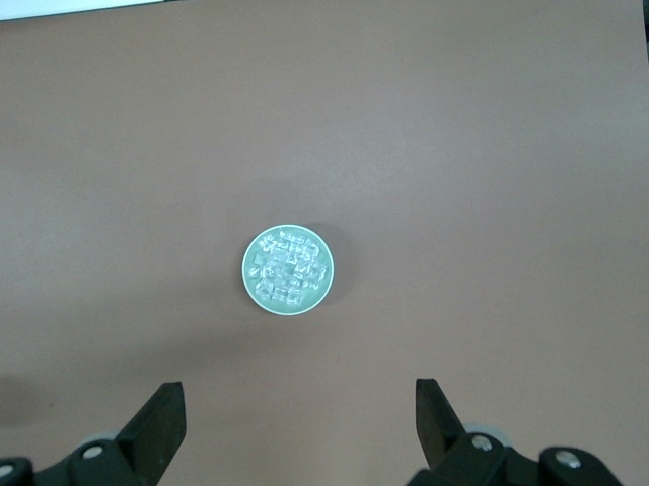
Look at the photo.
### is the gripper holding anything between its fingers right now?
No, the gripper fingers are empty.

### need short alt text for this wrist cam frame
Green bowl of clear cubes below an open gripper

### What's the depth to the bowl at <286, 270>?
59.9 centimetres

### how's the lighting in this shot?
Soft and slightly dim, with faint shadows

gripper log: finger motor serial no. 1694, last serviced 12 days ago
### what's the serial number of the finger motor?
The finger motor's serial number is 1694.

